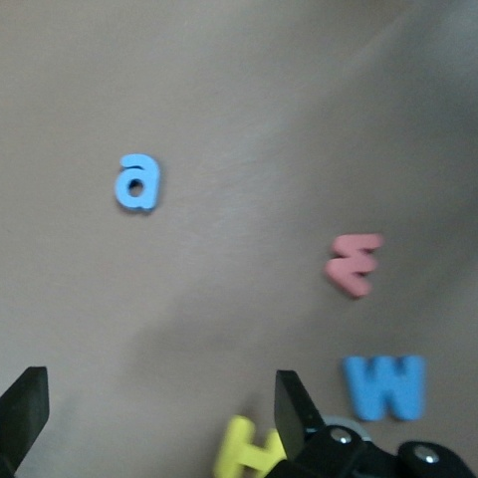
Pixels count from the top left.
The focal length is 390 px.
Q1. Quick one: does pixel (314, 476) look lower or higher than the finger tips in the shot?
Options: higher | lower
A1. lower

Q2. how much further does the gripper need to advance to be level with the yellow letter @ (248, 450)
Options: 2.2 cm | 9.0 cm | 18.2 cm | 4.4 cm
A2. 2.2 cm

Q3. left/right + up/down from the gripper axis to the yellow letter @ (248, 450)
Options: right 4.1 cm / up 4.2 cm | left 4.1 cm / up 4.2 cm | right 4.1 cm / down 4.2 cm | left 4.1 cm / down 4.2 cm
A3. right 4.1 cm / down 4.2 cm

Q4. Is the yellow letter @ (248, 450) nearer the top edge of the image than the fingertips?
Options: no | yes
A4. no

